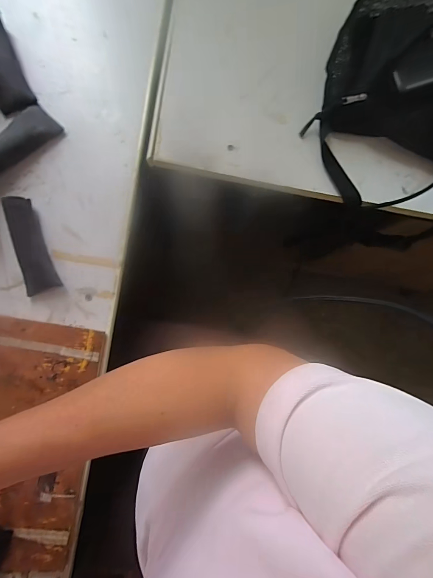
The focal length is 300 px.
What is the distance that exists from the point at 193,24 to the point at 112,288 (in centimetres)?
35.0

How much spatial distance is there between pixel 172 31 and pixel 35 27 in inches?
6.48

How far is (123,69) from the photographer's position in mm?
397

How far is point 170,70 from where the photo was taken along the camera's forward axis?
0.402 metres

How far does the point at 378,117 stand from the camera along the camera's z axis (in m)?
0.402

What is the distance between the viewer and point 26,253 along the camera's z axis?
35.5cm

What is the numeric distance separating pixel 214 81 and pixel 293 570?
0.477 meters

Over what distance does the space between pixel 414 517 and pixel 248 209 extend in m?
0.781

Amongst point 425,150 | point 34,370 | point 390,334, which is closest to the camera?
point 34,370

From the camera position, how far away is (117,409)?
0.191m

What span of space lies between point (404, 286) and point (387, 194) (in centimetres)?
90.6

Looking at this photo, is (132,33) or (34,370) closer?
(34,370)

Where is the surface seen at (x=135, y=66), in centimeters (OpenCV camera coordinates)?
(-10.2, -27.6, 39.9)

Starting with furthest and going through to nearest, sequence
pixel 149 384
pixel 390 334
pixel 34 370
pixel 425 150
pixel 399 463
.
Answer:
1. pixel 390 334
2. pixel 425 150
3. pixel 34 370
4. pixel 149 384
5. pixel 399 463

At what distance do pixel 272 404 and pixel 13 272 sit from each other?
0.343 m

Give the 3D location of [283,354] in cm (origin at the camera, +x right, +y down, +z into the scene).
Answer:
(4.9, 4.9, 21.8)

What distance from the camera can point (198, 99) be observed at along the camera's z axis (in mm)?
401

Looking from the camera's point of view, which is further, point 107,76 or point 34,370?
point 107,76

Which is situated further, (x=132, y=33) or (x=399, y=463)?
(x=132, y=33)

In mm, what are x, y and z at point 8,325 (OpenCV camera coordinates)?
(-235, 43, 341)

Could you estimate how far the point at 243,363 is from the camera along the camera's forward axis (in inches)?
8.24

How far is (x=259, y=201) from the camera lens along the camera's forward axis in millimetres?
823

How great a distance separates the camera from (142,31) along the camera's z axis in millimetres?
403
